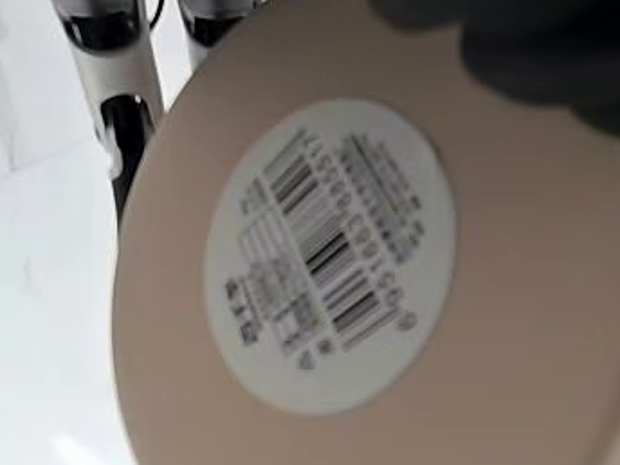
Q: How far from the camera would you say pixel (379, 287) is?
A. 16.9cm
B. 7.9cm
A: B
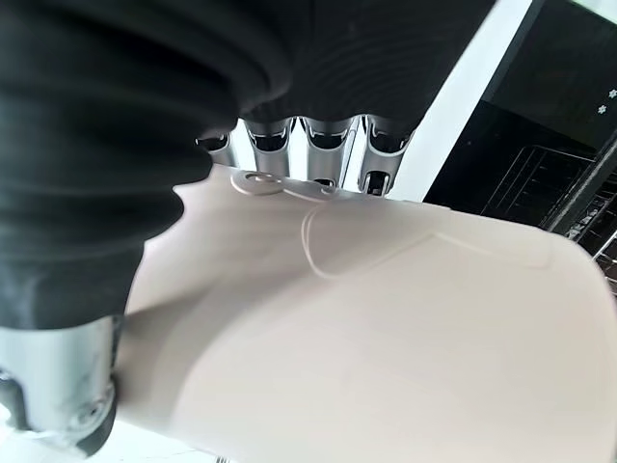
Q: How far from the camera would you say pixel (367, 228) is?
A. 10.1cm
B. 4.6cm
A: A
